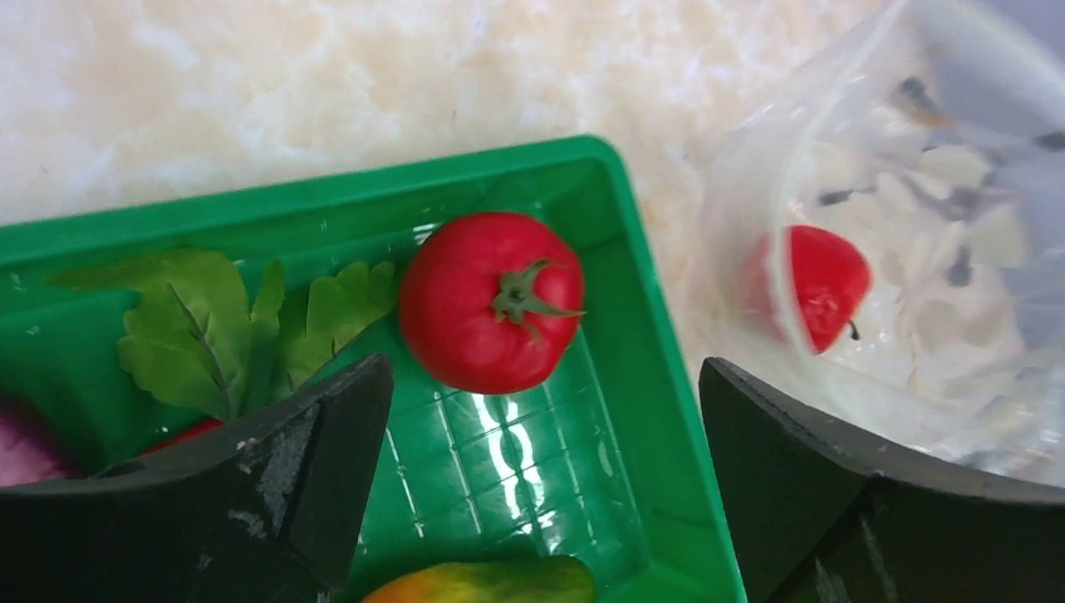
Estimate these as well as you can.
Could the gripper sweep through the whole right half of the photo and hit the purple onion?
Answer: no
Which would be the incorrect pick if the instruction was 'take the one on the left in this view', the leaf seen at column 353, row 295 or the purple onion?
Answer: the leaf
If you convert top-origin pixel y to y-up coordinates using y' = height - y, which has the smaller y', the leaf or the purple onion?
Answer: the purple onion
Would the leaf be cut away before the middle if you cropped the photo bit by bit from its right side?
Answer: no
If depth keying removed only the more distant of the leaf and the purple onion, would the purple onion disappear from the picture?
Answer: no
